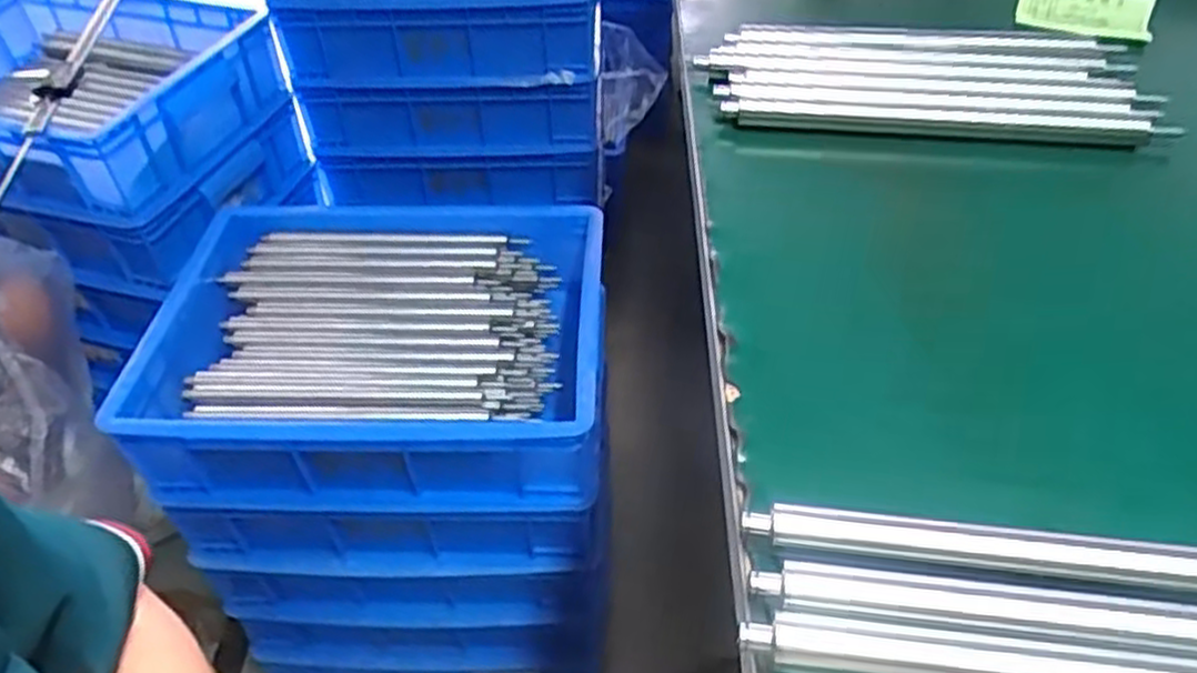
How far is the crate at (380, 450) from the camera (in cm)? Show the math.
Edge pixels: (104, 400), (599, 400)
Actual span ≈ 46.9 cm
Span in the image = 599 - 104 = 495 px
Focal length ≈ 830 px
Depth = focal length * actual span / span in the image = 830 * 46.9 / 495 = 78.6 cm
